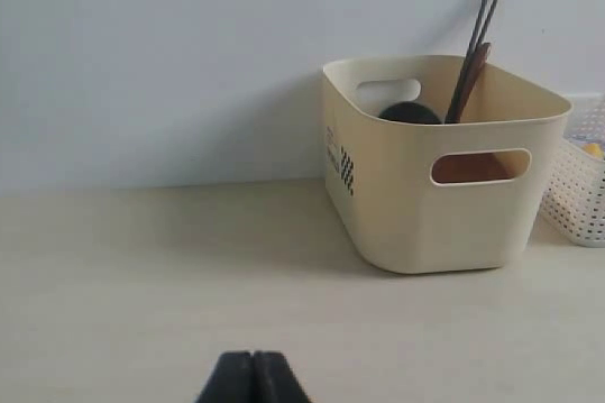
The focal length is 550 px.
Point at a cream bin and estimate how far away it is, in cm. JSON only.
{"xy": [434, 208], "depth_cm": 45.5}
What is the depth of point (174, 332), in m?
0.441
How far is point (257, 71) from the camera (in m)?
0.625
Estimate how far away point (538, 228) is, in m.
0.572
